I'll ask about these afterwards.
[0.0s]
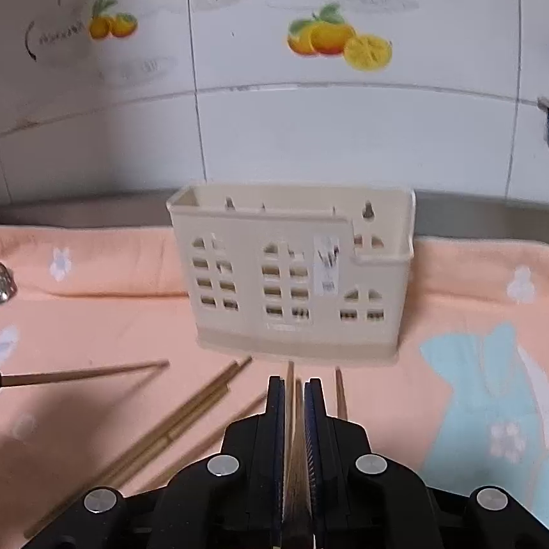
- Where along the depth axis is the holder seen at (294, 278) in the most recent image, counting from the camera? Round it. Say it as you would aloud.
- Thirty centimetres.
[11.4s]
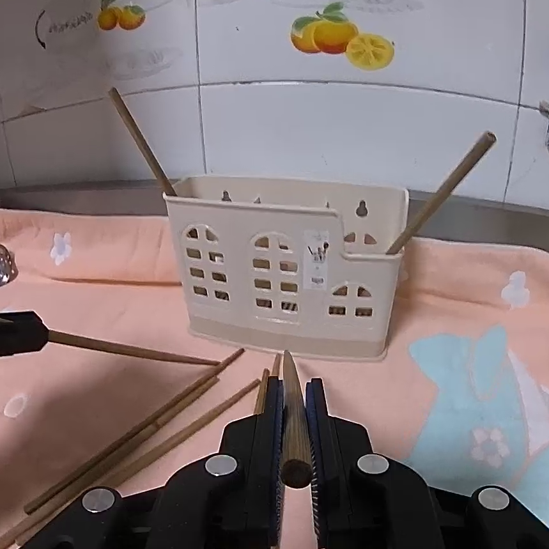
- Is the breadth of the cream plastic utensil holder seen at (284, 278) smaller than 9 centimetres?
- No.
